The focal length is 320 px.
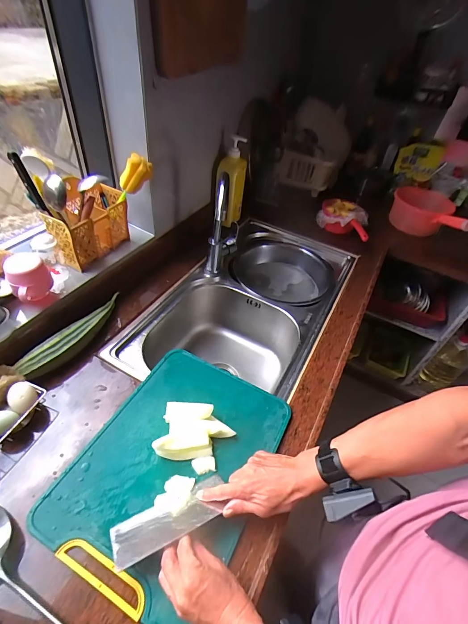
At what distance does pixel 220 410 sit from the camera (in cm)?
63.9

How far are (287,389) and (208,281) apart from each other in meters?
0.409

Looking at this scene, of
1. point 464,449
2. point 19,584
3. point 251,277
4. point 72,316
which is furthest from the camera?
point 251,277

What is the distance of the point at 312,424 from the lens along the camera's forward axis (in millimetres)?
645

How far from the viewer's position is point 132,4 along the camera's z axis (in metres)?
0.576

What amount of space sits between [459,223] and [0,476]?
1380 mm

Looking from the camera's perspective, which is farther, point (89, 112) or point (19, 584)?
point (89, 112)

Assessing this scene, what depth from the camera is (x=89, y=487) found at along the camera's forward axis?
0.520m

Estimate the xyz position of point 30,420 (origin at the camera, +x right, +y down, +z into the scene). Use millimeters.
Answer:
(-374, 199, 590)

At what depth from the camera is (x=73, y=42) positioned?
2.162 ft

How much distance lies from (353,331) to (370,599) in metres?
0.601

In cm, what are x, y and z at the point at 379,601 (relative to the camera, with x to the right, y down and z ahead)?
(13.3, 26.5, 29.3)

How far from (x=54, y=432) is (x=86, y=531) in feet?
0.605

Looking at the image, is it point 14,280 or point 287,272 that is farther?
point 287,272

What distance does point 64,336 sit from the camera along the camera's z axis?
0.666m

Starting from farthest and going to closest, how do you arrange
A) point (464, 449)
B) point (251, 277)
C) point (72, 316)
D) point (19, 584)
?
point (251, 277)
point (72, 316)
point (19, 584)
point (464, 449)

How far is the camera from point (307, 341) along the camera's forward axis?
0.829m

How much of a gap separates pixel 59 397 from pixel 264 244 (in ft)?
2.597

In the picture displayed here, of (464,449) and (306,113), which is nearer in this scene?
(464,449)

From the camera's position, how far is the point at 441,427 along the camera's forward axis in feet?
1.193

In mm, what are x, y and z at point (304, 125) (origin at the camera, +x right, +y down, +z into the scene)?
(293, -771, 1326)

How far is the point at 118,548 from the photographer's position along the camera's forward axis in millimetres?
450

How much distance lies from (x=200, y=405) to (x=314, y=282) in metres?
0.671
